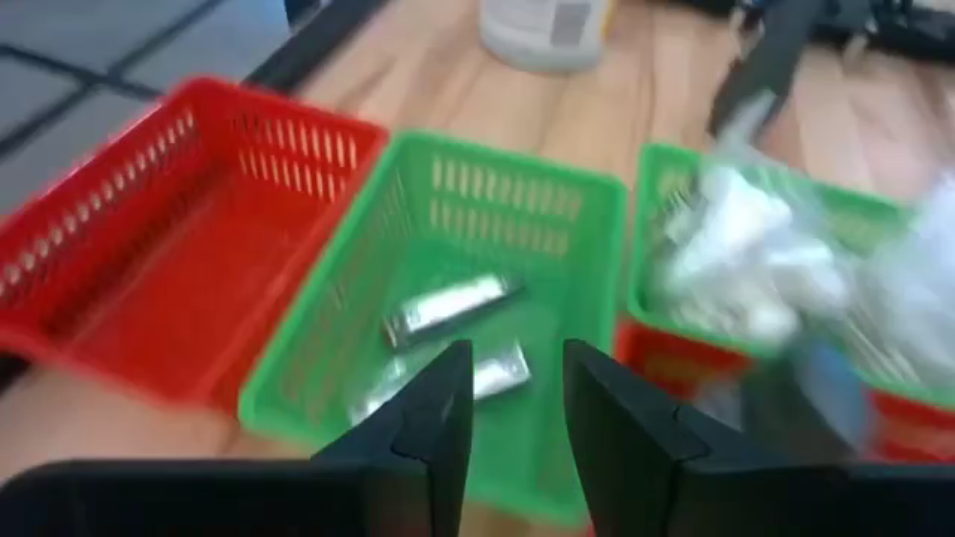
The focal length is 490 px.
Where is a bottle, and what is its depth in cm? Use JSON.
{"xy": [545, 35], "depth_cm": 35.5}
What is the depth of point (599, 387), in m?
0.082
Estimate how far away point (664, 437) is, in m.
0.063
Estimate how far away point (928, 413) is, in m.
0.173
